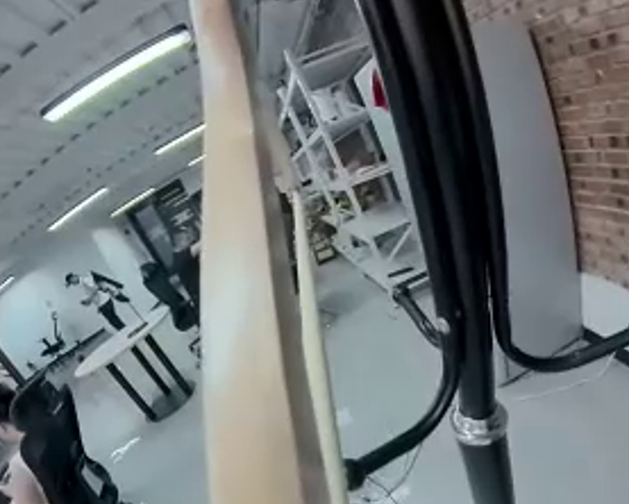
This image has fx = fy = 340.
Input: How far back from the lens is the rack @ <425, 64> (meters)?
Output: 0.164 meters
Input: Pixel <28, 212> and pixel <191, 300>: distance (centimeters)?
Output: 321.5 centimeters
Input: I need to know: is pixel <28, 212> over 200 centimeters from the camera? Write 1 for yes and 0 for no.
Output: 1
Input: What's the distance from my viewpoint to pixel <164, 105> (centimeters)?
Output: 444.6 centimeters
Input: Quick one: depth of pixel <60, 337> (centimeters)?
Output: 457.4 centimeters
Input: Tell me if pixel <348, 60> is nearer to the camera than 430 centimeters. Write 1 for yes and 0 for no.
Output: 1
